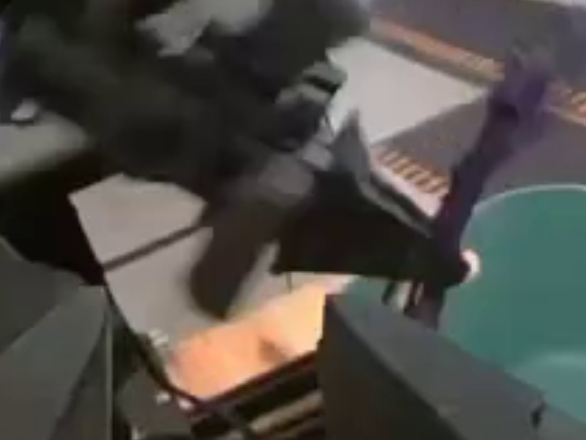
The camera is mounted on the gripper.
Input: the depth at the surface at <393, 71> in centimeters? No need to be exact. Format: JSON
Output: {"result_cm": 348}
Input: Using depth, how far is the surface at <393, 71> from the surface at <119, 46> in centimeters? No need to be exact. Format: JSON
Output: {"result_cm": 321}
Input: Which object has the greater depth, the surface at <489, 421> or the surface at <542, 248>? Format: JSON
Output: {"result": "surface at <542, 248>"}
Input: Can you tell me whether the surface at <536, 421> or the surface at <119, 46> is closer to the camera? Format: JSON
Output: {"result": "surface at <536, 421>"}
Input: Say how far the surface at <293, 96> is from the surface at <542, 248>. Use centimeters. No need to be exact. Format: JSON
Output: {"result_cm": 28}
